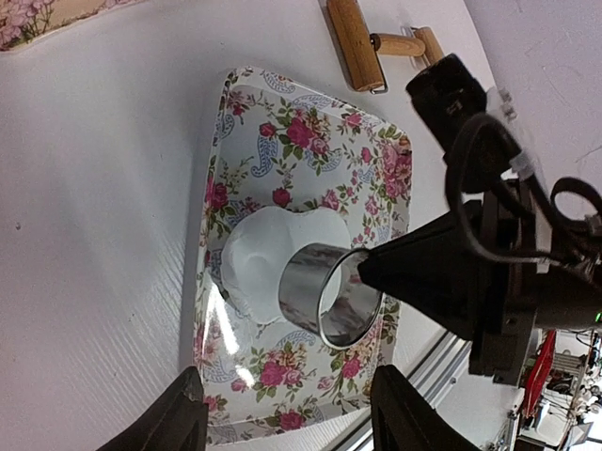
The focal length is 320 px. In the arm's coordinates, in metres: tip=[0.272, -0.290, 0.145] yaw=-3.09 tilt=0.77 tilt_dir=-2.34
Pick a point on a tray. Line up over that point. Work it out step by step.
Tray: pixel (295, 149)
Spot straight below the gripper: (177, 302)
Gap right in the picture: about 0.094 m
Gap up in the picture: about 0.117 m
Picture right, in the arm's axes = (cos(yaw), sin(yaw)) = (cos(-3.09), sin(-3.09)) = (-0.999, -0.052)
Picture up, in the arm's axes = (-sin(yaw), cos(yaw)) = (0.052, -0.999)
Move = gap right * picture right + gap up * picture up = 0.094 * (-0.999, -0.052) + 0.117 * (0.052, -0.999) = (-0.088, -0.122) m
New position = tip + move = (0.272, -0.290) + (-0.088, -0.122) = (0.184, -0.412) m
Length of the move = sqrt((-0.088)^2 + (-0.122)^2) = 0.150 m
Lined up before moving (within 0.02 m)? 0.150 >= 0.02, so no
